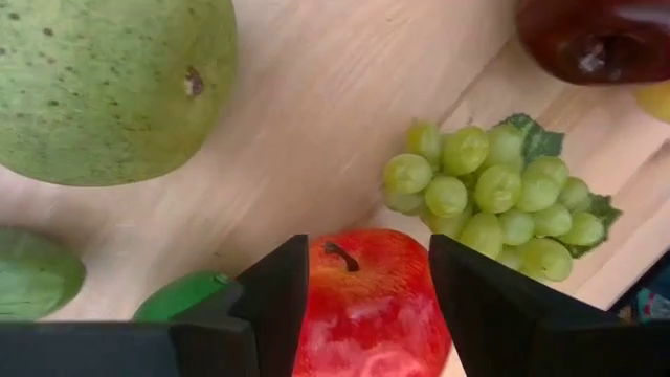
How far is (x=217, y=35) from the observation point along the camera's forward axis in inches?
3.83

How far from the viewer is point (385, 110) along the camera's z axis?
6.49 inches

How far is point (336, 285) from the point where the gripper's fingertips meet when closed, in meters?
0.03

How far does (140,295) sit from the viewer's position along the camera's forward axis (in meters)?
0.16

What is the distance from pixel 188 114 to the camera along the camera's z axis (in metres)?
0.10

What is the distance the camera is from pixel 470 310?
0.08m

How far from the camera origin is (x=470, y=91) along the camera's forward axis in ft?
0.57

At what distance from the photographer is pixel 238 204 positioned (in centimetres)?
16.1

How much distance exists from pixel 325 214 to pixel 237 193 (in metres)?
0.04

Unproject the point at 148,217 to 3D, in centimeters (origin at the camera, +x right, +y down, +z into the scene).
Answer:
(-8.6, 1.2, 15.2)

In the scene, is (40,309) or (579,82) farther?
(579,82)

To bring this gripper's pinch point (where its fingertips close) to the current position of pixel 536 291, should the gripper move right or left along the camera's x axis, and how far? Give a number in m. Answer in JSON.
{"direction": "right", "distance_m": 0.029}

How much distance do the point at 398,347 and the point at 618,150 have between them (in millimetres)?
201

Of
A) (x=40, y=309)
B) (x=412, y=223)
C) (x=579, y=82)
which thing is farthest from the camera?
(x=412, y=223)

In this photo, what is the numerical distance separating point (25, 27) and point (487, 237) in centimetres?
15.9

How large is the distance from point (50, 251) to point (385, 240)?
0.429 feet

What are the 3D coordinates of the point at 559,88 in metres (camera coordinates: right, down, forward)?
(0.123, -0.057, 0.187)

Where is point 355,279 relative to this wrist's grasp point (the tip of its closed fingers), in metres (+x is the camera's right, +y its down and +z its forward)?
(-0.003, 0.014, 0.019)

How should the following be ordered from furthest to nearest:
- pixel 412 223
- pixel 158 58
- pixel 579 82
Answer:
pixel 412 223
pixel 579 82
pixel 158 58

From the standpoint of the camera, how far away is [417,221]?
0.627ft

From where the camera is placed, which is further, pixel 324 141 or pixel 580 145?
pixel 580 145

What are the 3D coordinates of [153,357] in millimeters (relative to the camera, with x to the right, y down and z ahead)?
(-19, 17, 35)

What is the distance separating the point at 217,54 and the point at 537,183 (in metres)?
0.13

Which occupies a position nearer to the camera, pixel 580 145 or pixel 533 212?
pixel 533 212

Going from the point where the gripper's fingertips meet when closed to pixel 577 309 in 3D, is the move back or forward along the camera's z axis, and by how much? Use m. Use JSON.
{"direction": "back", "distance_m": 0.050}

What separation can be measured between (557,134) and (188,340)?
8.67 inches

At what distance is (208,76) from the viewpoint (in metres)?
0.10
